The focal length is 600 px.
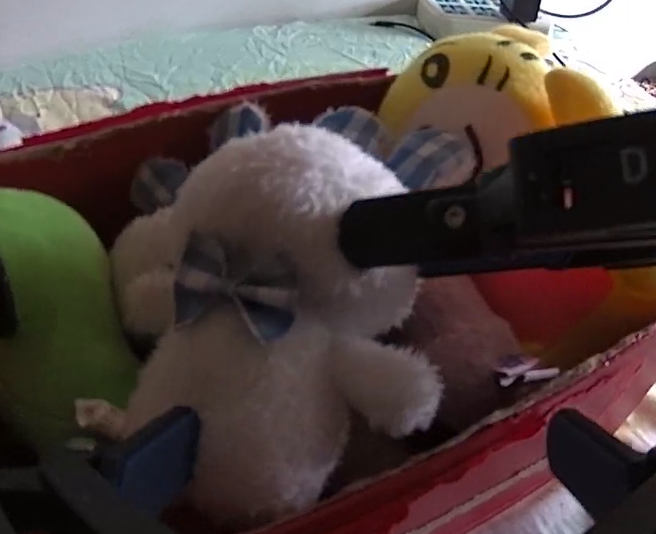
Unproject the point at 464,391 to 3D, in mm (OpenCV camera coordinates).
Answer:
(43, 39, 181)

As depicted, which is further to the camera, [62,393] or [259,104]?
[259,104]

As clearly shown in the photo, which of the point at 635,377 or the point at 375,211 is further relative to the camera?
the point at 635,377

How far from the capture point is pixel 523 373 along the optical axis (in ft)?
0.589

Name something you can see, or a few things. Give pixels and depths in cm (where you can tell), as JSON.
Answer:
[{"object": "red cardboard box", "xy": [524, 459]}, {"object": "power strip", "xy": [477, 12], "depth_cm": 67.6}, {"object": "white rabbit", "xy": [285, 315], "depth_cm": 14.8}, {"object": "green toy", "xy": [38, 299], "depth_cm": 18.0}]

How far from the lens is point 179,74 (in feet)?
1.807

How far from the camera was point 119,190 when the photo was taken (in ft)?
0.847

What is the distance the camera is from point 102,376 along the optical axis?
18.3 centimetres

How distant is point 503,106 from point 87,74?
0.461 metres

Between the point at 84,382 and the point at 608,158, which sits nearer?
the point at 608,158

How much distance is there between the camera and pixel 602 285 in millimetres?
207

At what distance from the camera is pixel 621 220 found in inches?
3.46

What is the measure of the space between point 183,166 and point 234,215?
0.398ft

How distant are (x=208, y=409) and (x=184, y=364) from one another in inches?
0.54

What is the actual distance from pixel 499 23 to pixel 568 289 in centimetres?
55.2

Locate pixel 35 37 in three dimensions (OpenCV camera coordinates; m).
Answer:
(-0.322, -0.246, 0.552)

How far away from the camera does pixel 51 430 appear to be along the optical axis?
0.170 meters

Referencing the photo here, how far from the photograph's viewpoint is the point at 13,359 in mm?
171
